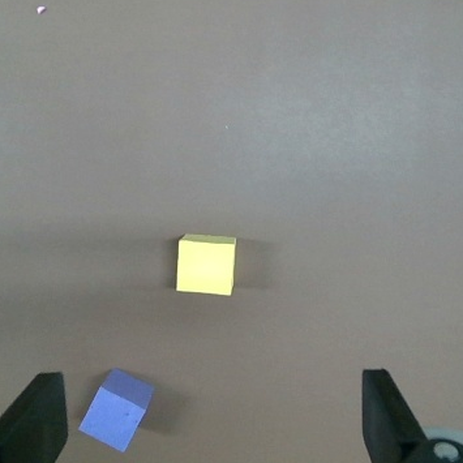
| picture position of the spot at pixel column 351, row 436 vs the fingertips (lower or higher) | Lower. |
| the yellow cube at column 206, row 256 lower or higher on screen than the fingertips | Higher. |
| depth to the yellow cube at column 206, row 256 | 58 centimeters. |
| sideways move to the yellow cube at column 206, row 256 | 3 centimeters to the left. |
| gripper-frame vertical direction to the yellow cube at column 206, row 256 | Down. |
